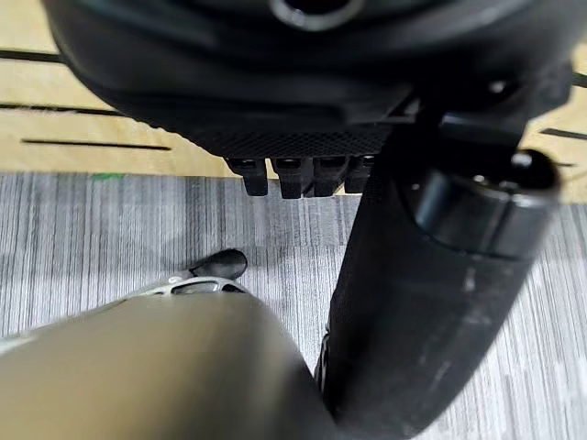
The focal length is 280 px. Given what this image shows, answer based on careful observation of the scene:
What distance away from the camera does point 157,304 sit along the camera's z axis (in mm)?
174

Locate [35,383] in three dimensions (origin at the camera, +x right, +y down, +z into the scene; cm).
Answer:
(-8.3, 4.6, 8.2)

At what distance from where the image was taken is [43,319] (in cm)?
54.4

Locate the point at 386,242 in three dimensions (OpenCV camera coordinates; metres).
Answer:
(0.015, 0.002, 0.052)

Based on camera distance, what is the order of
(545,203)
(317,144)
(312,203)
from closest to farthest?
(545,203) < (317,144) < (312,203)

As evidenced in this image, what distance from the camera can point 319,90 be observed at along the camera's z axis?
1.94 inches

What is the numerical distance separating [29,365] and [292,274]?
1.831ft

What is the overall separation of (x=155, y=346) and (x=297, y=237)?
565 mm

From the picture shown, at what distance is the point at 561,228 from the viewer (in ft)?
2.952

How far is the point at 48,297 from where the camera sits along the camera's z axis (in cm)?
55.1

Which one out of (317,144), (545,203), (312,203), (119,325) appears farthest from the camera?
(312,203)

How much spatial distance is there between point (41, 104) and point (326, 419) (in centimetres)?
44.2

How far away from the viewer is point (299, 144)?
0.226 ft

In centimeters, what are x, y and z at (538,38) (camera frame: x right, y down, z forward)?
(3.4, -2.8, 4.0)

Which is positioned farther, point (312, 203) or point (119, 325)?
point (312, 203)

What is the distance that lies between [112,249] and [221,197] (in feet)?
0.820

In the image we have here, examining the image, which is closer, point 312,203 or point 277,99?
point 277,99

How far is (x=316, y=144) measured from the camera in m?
0.068

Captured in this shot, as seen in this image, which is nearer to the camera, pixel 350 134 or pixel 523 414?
pixel 350 134

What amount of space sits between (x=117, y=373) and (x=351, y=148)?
0.094 m

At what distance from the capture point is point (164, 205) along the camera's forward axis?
2.024 ft

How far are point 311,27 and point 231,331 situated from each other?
0.456 feet

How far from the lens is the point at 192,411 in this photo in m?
0.087
